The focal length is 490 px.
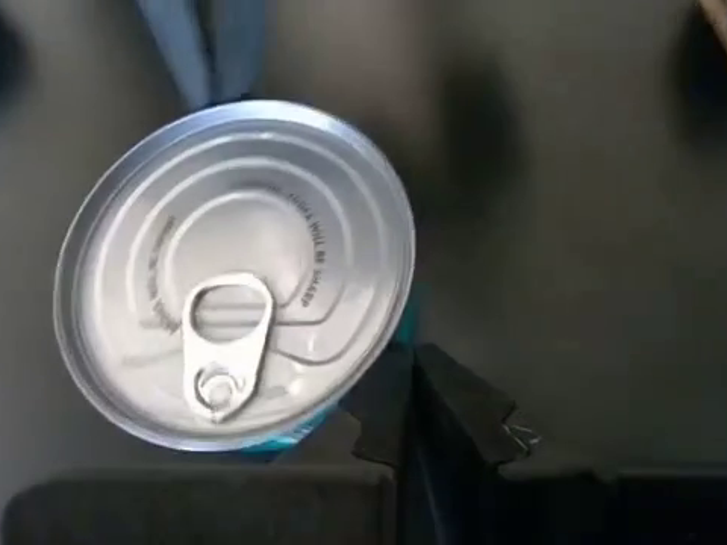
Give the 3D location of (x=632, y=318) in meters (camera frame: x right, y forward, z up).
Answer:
(0.071, 0.128, -0.012)

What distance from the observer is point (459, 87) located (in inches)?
6.36

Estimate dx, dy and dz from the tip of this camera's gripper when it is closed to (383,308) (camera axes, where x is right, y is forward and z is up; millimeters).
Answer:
(-6, 0, 12)

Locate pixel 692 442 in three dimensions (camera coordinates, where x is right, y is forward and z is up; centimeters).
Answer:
(7.9, 11.6, -4.1)

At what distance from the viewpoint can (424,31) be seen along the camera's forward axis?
0.568 ft

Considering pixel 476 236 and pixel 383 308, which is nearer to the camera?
pixel 383 308

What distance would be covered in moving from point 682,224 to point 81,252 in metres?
0.16

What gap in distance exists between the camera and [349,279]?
4.48 inches

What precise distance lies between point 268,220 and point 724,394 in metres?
0.12

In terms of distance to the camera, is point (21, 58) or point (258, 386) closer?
point (258, 386)

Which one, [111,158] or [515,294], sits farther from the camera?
[111,158]

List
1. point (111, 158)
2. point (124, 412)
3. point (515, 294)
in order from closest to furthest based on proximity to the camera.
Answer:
point (124, 412) → point (515, 294) → point (111, 158)

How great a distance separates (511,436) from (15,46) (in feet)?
0.78

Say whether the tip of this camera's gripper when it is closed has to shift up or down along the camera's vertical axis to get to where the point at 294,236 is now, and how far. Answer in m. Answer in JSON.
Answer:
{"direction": "up", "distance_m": 0.029}

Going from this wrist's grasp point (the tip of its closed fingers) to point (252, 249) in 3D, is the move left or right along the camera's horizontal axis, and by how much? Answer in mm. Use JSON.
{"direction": "left", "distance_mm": 38}

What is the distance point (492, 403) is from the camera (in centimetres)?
7.5

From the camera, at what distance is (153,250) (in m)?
0.12

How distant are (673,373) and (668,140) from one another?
0.07 metres

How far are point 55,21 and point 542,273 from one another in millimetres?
215

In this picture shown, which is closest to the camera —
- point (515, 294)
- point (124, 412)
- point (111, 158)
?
point (124, 412)

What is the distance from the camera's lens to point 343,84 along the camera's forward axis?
16.8 cm

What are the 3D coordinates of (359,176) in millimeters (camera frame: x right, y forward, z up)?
(-1, 116, 23)

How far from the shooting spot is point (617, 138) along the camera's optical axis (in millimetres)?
148

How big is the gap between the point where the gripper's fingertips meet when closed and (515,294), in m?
0.04

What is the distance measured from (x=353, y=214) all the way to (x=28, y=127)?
0.468ft

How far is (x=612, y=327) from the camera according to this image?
0.419 feet

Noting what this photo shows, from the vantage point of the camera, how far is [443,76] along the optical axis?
0.16 meters
